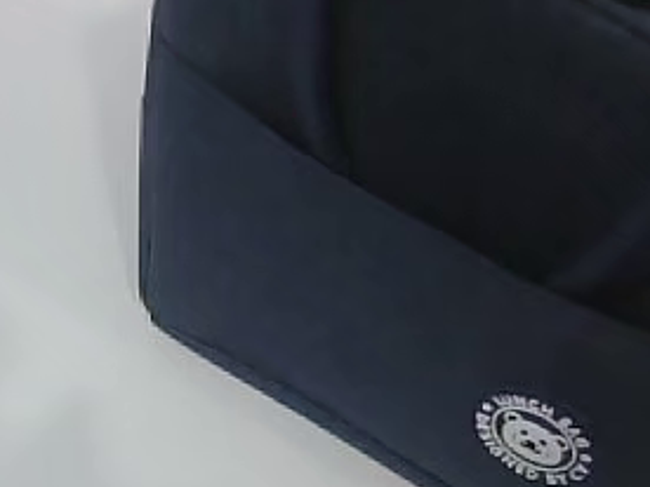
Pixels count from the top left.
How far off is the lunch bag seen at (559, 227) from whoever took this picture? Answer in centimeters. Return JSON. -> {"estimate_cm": 18.7}
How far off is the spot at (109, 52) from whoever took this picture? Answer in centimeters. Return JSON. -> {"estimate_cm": 36.2}
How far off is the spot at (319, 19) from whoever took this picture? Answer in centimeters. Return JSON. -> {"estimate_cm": 19.0}
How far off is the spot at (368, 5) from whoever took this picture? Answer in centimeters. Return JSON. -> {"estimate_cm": 18.3}
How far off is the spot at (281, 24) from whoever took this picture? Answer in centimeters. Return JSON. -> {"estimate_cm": 19.5}
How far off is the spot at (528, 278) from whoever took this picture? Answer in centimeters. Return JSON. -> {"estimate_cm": 19.9}
